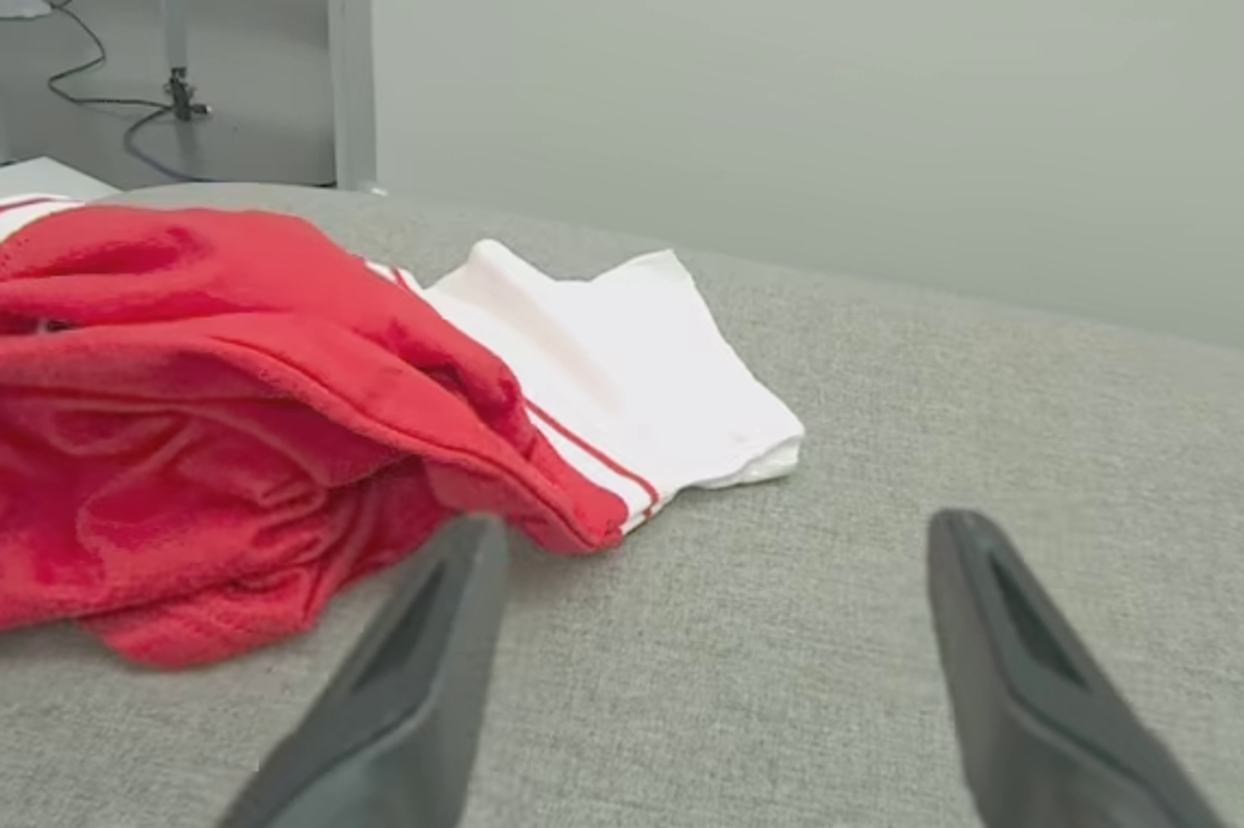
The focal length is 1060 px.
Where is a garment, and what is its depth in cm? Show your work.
Pixel: (159, 409)
Opposite edges: (105, 205), (232, 652)
Apparent size = √((232 - 105)² + (652 - 205)²) = 465 px
Physical size ≈ 9.9 cm
Depth = focal length × physical size / apparent size = 1060 × 9.9 / 465 = 22.6 cm
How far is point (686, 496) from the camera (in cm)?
28.2
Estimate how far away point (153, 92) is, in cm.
133.9
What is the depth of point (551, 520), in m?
0.231
